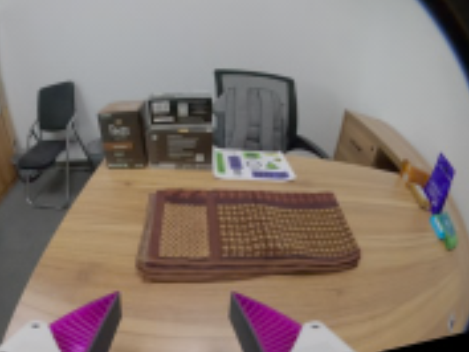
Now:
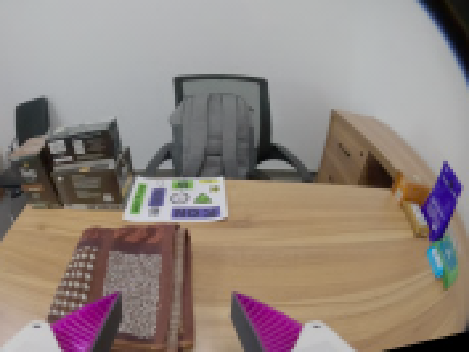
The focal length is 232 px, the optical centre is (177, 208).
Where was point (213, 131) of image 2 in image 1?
[252, 119]
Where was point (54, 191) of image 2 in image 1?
[143, 150]
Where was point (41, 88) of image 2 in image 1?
[66, 73]
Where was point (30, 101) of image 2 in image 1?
[55, 85]
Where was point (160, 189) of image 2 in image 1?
[234, 157]
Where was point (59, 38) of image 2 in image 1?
[91, 25]
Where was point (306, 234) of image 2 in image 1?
[349, 194]
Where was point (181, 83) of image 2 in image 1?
[221, 76]
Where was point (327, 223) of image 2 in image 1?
[360, 189]
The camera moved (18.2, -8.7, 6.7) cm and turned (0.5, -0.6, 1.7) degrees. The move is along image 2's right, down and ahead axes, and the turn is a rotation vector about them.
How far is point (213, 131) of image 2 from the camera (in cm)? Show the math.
In image 1: (252, 119)
Lens distortion: too large to triangulate
Depth ≈ 81.2 cm
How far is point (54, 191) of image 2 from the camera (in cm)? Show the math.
In image 1: (143, 150)
Lens distortion: too large to triangulate
Depth ≈ 43.7 cm
